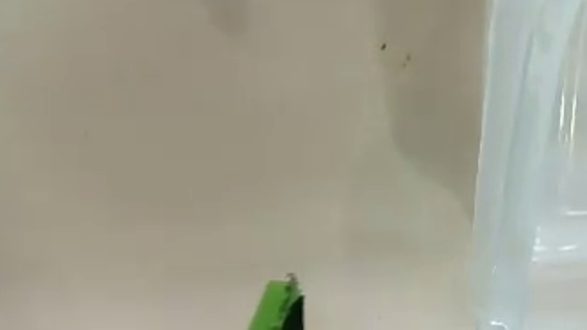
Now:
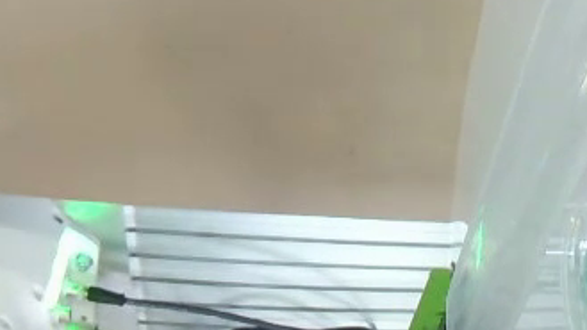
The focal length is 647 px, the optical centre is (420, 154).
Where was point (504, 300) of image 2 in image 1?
moved
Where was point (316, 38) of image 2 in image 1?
out of view
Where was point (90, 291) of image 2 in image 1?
out of view
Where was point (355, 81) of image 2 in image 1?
out of view
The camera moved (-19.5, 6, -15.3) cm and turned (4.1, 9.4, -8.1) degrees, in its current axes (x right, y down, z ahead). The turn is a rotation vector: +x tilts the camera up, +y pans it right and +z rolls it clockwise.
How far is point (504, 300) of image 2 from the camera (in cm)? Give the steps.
In image 1: it moved, so can't triangulate
Depth ~ 10.9 cm
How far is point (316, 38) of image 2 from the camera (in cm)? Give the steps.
In image 1: out of view, so can't triangulate
Depth ~ 31.2 cm
